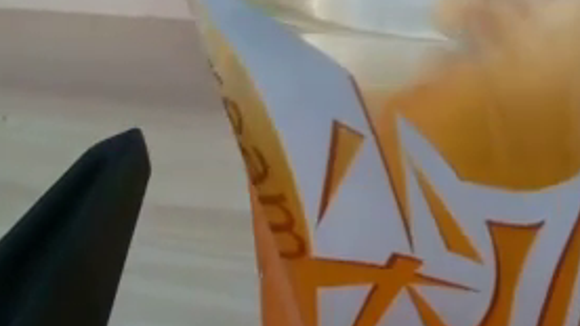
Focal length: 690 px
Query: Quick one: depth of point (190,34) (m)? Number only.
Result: 0.48
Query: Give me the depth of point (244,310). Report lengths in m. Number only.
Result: 0.23
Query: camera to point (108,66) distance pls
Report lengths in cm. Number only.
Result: 44
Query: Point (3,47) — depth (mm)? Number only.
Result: 485
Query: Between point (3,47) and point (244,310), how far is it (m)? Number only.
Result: 0.33
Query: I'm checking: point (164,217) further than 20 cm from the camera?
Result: yes
